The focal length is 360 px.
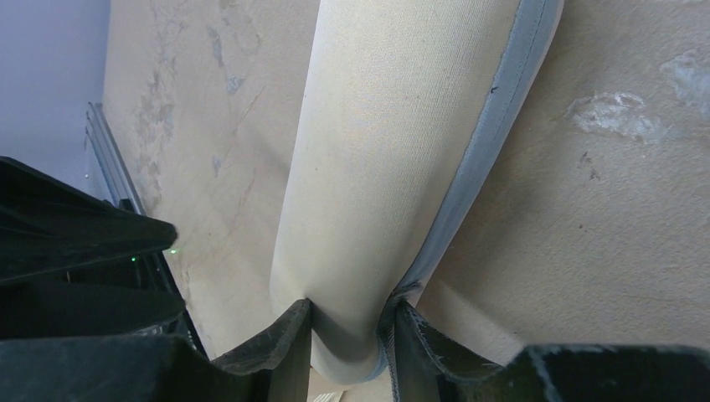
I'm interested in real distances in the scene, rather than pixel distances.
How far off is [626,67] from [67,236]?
20.2cm

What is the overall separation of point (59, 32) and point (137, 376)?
2.055 feet

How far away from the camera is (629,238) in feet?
0.379

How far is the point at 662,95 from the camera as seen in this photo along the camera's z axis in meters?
0.106

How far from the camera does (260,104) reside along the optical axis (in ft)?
0.825

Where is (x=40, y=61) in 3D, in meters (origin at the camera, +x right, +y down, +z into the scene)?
(-0.429, -0.193, 0.480)

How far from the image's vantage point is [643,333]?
116 millimetres

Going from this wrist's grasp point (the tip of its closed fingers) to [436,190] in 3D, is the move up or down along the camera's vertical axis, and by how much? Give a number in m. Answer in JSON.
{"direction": "up", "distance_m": 0.041}

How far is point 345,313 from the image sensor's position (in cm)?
13.1

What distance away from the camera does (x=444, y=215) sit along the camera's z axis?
11.7cm

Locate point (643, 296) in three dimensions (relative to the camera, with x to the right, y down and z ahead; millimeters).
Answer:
(90, 29, 114)

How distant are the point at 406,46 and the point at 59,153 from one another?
70.2cm

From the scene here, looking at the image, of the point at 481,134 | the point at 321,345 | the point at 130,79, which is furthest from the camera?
the point at 130,79

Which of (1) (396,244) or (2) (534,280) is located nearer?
(1) (396,244)

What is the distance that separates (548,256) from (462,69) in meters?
0.080

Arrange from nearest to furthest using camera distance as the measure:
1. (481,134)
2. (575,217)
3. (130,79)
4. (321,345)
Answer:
(481,134), (575,217), (321,345), (130,79)

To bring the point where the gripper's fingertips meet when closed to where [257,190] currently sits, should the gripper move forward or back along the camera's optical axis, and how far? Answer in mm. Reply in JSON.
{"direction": "forward", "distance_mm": 120}

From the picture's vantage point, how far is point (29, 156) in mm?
561

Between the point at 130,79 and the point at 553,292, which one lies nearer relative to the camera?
the point at 553,292

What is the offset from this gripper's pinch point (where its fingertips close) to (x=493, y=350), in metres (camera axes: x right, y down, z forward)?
(0.058, 0.025, 0.006)

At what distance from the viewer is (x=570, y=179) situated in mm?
125

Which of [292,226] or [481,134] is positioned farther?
[292,226]

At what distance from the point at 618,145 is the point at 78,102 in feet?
2.238

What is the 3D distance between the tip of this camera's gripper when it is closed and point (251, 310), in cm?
17.7

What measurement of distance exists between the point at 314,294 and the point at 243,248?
17.0 cm

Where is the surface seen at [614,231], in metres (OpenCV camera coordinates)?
(0.083, 0.008, 0.118)

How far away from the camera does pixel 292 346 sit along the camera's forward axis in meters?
0.088
